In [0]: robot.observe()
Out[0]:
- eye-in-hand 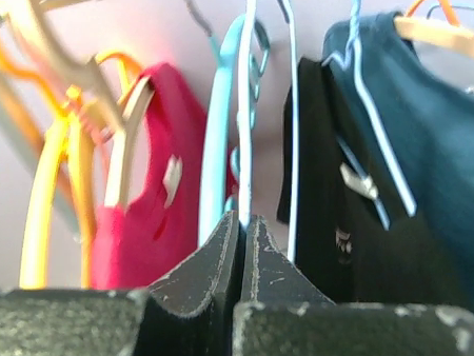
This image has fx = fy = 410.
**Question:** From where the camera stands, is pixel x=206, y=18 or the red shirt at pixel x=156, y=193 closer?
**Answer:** red shirt at pixel x=156, y=193

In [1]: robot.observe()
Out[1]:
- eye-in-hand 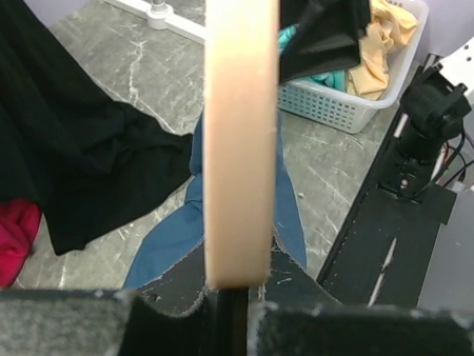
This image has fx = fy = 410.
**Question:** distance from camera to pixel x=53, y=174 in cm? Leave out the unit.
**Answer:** 47.7

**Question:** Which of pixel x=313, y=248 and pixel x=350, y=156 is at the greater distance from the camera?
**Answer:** pixel x=350, y=156

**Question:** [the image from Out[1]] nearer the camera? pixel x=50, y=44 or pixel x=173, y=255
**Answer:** pixel x=173, y=255

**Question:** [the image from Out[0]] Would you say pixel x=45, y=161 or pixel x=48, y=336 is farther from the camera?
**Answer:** pixel x=45, y=161

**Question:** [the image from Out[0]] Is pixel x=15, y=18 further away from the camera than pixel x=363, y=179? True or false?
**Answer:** false

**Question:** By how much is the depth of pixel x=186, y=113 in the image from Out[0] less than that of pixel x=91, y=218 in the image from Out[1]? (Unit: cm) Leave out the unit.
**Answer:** 16.6

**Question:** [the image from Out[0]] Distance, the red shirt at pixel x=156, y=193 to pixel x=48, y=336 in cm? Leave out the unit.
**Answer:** 26.0

